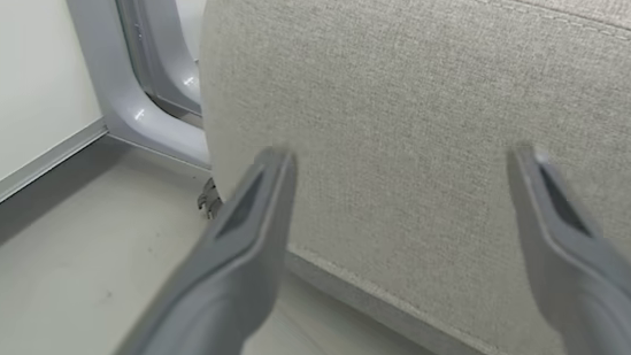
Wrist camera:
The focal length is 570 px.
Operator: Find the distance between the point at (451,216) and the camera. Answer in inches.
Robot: Looks like 12.3 inches.
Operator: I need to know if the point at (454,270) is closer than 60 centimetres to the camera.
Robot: Yes
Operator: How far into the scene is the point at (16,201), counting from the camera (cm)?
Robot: 68.3 centimetres from the camera.
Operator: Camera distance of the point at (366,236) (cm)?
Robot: 37.1 centimetres, roughly.
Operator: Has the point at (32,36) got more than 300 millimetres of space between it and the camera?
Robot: Yes
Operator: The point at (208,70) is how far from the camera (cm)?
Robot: I'd say 40.5 centimetres.
